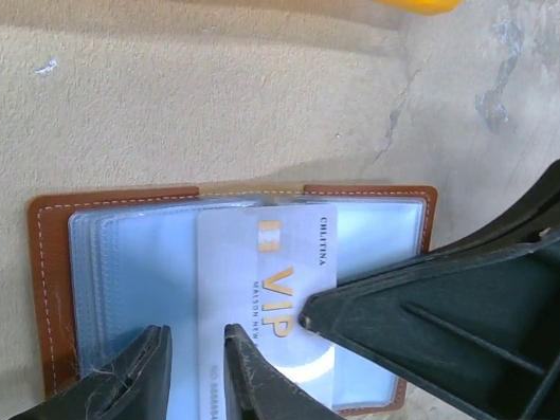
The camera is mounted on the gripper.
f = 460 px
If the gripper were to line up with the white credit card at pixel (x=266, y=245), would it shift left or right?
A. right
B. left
A
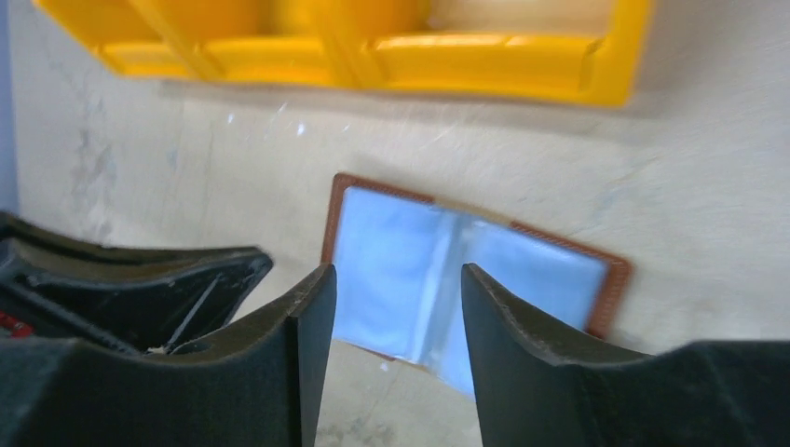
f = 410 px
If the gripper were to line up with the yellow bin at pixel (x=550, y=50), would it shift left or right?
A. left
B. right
B
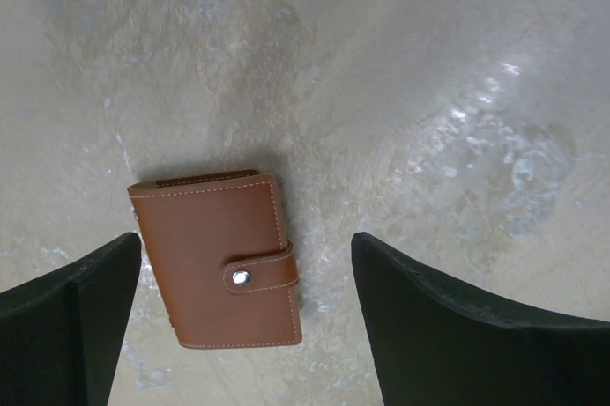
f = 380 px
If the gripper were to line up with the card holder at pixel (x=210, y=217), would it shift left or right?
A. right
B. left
B
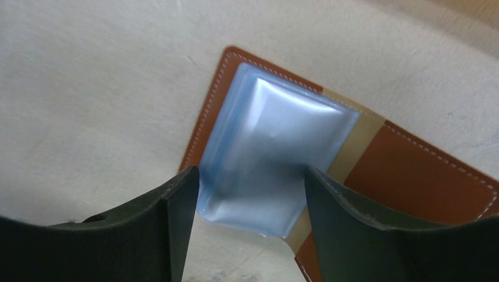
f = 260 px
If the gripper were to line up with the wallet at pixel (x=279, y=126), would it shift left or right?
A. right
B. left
A
